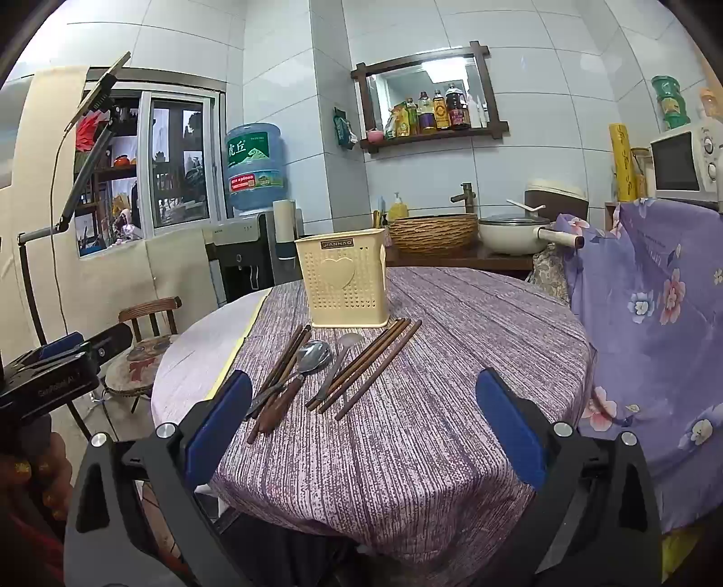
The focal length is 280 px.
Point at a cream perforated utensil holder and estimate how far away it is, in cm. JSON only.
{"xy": [342, 266], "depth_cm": 43.2}
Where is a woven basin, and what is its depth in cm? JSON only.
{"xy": [423, 233], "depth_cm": 98.5}
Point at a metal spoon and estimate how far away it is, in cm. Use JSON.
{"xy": [350, 339], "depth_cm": 40.5}
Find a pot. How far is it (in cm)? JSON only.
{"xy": [508, 235], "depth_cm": 81.9}
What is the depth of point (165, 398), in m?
0.280
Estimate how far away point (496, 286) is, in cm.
58.5
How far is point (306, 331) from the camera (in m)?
0.457
